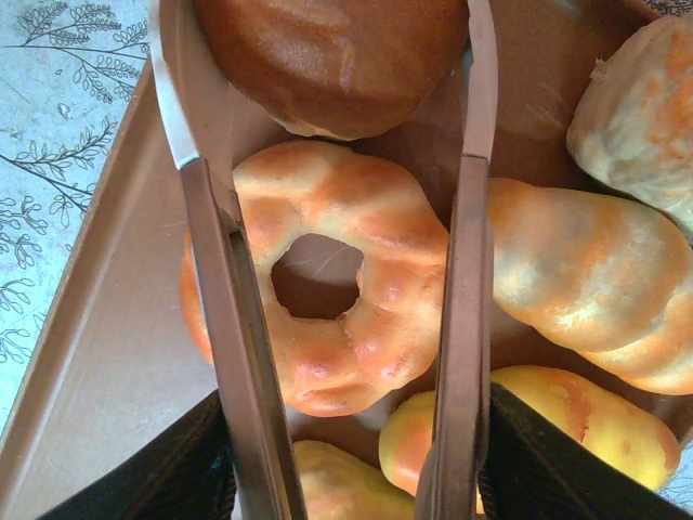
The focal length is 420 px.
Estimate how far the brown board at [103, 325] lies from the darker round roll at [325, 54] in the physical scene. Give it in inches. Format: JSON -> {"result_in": 5.6}
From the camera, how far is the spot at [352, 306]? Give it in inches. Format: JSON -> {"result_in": 6.9}
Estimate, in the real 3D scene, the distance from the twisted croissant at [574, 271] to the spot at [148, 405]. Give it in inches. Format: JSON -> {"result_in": 7.1}
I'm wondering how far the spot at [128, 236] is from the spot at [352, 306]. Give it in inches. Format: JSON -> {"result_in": 3.8}
